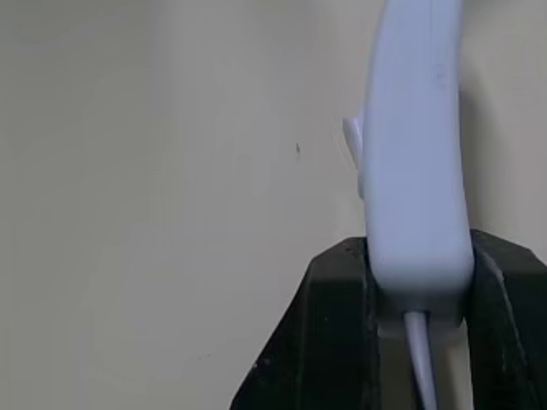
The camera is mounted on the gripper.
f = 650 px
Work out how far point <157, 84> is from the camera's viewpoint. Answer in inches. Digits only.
5.8

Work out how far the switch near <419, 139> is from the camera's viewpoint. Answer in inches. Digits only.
3.6

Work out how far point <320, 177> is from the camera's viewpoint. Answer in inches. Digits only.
5.1

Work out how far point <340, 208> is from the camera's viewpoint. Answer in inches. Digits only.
4.9

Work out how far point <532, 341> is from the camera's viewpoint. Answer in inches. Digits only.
2.6

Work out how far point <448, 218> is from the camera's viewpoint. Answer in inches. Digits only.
3.3

